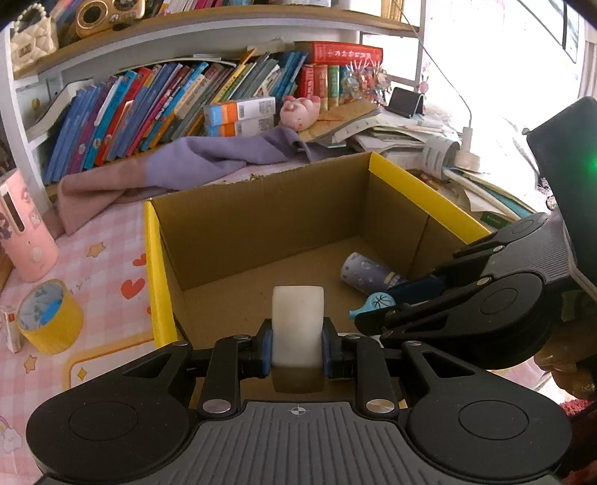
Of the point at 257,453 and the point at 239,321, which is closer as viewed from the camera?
the point at 257,453

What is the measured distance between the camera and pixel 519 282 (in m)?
0.097

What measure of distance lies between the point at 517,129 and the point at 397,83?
3.181 ft

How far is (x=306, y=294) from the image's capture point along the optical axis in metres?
0.135

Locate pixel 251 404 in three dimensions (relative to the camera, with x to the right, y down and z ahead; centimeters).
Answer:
(-1.2, 3.6, 6.1)

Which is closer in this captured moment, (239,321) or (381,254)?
(239,321)

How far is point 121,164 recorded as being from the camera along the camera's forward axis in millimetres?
408

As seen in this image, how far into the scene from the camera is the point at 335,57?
57.0cm

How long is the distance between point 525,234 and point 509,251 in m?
0.024

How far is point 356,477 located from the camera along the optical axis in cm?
3.9

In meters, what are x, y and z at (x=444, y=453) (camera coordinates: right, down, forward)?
(0.029, 0.040, 0.040)

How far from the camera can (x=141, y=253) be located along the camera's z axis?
338 millimetres

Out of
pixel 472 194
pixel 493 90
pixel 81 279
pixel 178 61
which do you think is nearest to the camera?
pixel 81 279

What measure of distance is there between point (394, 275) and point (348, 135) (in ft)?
1.108

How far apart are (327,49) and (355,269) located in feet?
1.967

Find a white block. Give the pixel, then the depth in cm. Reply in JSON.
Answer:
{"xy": [297, 321], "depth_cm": 12.5}

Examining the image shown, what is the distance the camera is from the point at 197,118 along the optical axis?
1.737 feet

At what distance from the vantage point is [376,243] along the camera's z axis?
33.5 cm
